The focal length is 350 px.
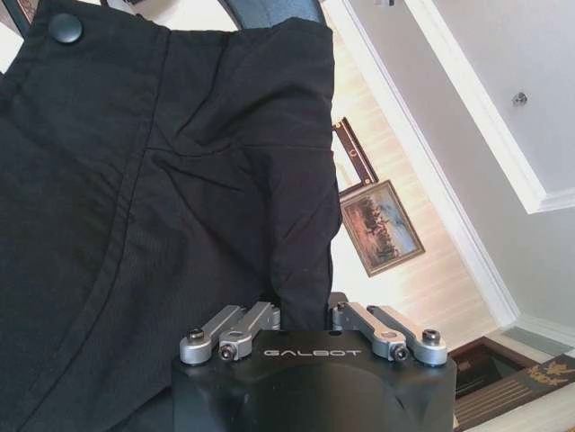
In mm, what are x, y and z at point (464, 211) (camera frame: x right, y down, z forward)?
(1803, -66, 3482)

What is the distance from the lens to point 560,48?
1849mm

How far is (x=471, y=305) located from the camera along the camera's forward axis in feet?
11.285

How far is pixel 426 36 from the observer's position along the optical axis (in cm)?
270.0

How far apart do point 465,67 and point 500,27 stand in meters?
0.461

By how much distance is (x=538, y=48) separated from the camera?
6.474 feet

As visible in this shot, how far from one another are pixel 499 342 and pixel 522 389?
2.885 ft

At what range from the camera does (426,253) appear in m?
3.528

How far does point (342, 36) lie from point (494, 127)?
6.694ft

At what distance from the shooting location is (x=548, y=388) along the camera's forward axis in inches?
87.08

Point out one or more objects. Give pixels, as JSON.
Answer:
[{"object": "cloth", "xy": [179, 179]}]

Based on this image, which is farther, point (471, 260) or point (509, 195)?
point (471, 260)

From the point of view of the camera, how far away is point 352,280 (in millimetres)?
3570

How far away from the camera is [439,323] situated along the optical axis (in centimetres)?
343.1

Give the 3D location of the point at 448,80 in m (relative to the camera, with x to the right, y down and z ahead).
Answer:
(1.283, -1.068, 2.698)

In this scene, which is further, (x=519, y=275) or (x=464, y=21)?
(x=519, y=275)

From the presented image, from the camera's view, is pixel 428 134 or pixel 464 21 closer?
pixel 464 21

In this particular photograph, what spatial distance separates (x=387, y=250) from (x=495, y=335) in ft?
4.105
